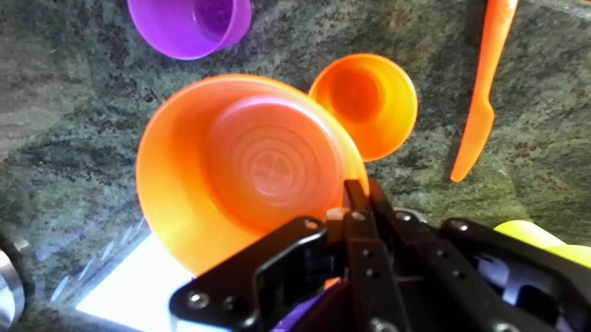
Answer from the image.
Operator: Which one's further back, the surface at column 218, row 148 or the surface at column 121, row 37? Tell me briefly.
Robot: The farther one is the surface at column 121, row 37.
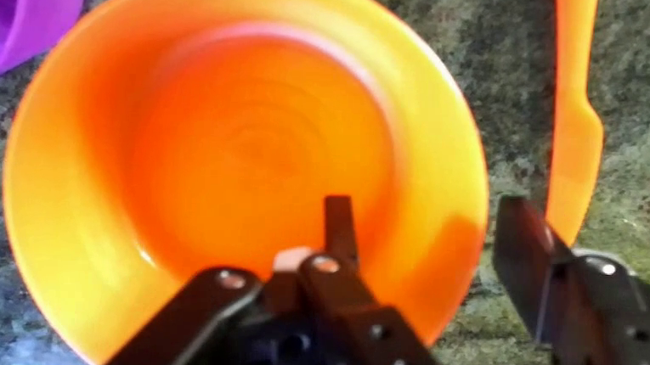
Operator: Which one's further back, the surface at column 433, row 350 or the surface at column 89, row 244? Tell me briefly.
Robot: The farther one is the surface at column 433, row 350.
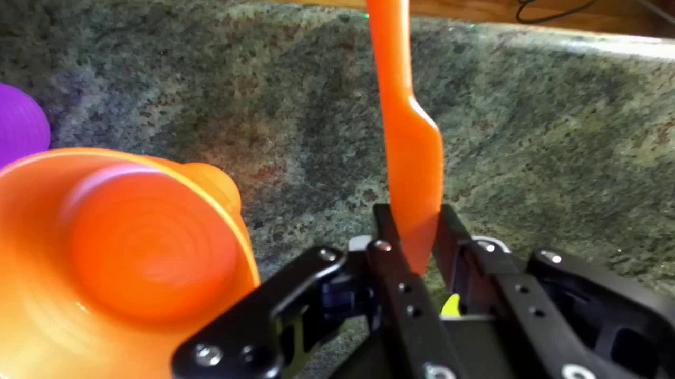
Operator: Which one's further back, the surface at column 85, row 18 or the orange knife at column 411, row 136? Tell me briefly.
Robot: The farther one is the surface at column 85, row 18.
